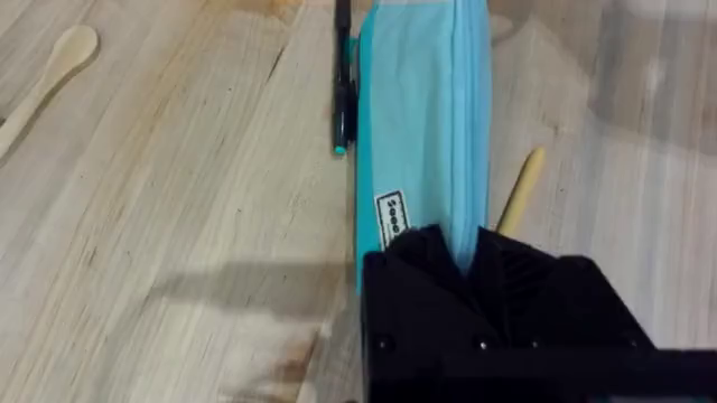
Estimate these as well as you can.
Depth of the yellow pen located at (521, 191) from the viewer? I'd say 28.2 centimetres.
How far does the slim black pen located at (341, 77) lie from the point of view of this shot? I'd say 28.8 centimetres.
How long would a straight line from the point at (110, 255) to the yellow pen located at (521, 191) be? I get 27.0 centimetres.
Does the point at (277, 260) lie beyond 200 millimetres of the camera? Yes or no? yes
